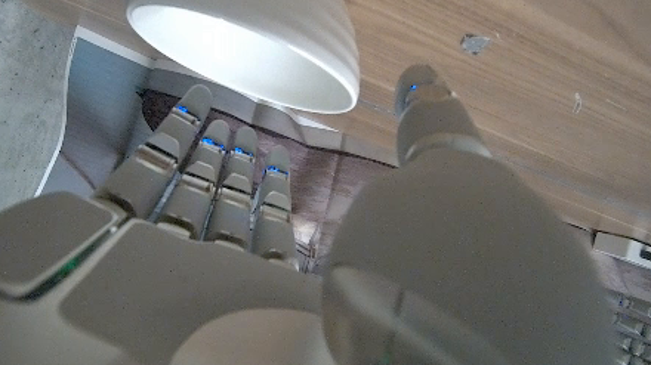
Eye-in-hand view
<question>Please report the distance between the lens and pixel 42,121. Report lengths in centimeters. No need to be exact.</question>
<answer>62</answer>
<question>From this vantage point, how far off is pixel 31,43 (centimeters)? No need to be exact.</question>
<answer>51</answer>
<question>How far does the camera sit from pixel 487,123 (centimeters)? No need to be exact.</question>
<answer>37</answer>
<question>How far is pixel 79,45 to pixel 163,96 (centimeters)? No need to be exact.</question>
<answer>16</answer>
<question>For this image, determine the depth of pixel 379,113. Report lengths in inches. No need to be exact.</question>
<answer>18</answer>
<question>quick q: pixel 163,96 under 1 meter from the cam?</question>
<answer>yes</answer>
